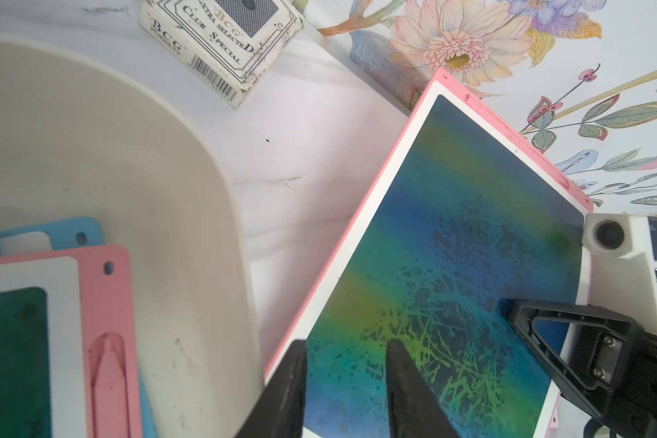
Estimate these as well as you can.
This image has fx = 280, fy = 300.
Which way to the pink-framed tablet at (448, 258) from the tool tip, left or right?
Right!

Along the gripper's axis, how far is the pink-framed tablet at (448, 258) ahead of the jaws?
It's 3.5 in.

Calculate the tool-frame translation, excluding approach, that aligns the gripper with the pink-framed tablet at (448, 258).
The gripper should go 2.7 in right and 1.2 in down.

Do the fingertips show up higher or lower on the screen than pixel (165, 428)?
In the frame, the fingertips appear higher than pixel (165, 428).

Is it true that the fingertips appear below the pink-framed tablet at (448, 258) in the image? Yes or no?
Yes.

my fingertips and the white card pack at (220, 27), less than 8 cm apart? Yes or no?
no

